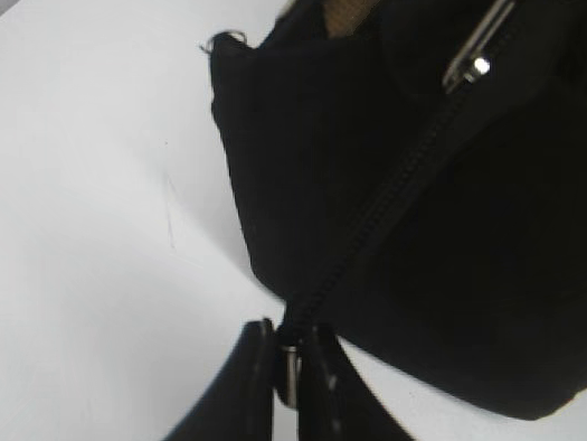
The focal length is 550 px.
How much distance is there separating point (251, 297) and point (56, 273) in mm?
120

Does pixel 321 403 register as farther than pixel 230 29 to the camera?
No

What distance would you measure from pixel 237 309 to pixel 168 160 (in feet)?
0.349

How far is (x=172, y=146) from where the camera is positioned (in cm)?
34.3

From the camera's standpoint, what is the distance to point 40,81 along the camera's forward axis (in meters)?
0.379

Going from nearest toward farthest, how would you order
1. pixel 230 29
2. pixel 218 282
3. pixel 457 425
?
pixel 457 425 < pixel 218 282 < pixel 230 29

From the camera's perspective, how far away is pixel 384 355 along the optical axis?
0.879ft

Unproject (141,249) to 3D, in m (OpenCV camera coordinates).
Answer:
(-0.090, 0.017, 0.321)

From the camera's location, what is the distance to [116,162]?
34.5 centimetres

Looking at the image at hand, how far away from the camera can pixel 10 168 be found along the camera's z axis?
35.6cm

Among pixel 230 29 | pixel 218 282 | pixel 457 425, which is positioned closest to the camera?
pixel 457 425

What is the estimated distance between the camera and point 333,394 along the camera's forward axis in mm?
89

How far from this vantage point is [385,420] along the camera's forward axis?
0.083 meters

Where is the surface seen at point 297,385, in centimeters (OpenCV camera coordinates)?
(0.1, 3.1, 10.4)

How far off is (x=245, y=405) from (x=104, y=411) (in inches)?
9.32

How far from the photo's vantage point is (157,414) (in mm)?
285

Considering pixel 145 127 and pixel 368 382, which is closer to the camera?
pixel 368 382

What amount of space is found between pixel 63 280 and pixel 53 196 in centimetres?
5.7

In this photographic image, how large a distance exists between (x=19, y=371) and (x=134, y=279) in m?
0.080

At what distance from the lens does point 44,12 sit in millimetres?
401

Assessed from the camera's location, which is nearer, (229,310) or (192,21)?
(229,310)

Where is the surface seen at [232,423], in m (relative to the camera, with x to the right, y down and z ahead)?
(-0.009, 0.029, 0.080)

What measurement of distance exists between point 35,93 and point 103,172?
0.087m
